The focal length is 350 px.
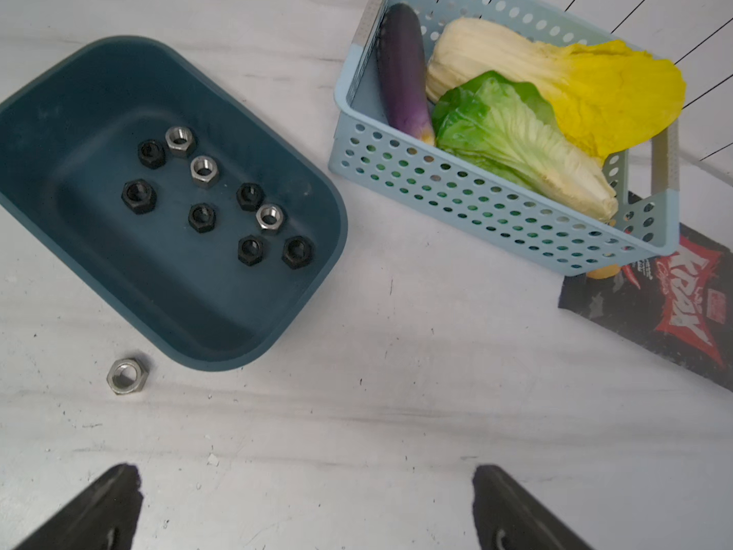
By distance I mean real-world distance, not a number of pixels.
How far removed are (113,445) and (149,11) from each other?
39.9cm

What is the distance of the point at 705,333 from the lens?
413 millimetres

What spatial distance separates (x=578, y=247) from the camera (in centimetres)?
34.3

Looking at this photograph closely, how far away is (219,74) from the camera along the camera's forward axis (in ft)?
1.127

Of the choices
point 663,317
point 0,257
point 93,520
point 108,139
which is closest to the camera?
point 93,520

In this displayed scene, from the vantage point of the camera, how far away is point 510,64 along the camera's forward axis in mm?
347

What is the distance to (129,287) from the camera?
25.0 cm

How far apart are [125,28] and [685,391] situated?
658 mm

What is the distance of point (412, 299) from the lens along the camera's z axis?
0.330 meters

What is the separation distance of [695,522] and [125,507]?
46.4cm

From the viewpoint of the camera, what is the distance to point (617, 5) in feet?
1.442

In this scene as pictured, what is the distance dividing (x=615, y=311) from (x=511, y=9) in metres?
0.294

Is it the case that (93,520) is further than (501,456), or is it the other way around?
(501,456)

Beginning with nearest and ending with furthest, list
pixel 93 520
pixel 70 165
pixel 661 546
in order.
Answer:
pixel 93 520, pixel 70 165, pixel 661 546

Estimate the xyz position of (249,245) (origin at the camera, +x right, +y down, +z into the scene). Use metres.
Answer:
(-0.104, -0.024, 0.291)

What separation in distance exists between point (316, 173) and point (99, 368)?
21.4 cm

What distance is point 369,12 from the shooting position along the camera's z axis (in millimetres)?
308

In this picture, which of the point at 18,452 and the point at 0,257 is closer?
the point at 18,452

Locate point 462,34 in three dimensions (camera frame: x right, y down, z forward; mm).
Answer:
(86, -210, 352)

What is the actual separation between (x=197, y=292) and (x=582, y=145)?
0.365m

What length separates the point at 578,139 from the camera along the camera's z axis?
1.158 ft

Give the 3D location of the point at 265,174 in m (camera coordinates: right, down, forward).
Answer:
(-0.090, -0.082, 0.297)

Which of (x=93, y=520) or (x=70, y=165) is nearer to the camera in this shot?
(x=93, y=520)
